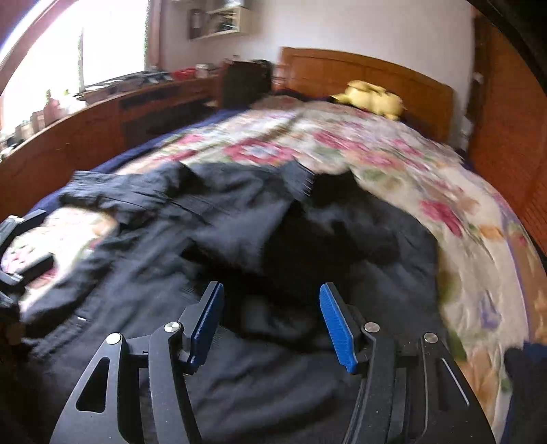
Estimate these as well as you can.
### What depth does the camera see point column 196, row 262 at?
8 inches.

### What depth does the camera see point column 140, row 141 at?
40 inches.

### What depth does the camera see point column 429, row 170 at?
24 inches.

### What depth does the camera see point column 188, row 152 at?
22 inches.

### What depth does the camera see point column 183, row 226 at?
12 inches.

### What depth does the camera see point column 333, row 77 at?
48 inches.

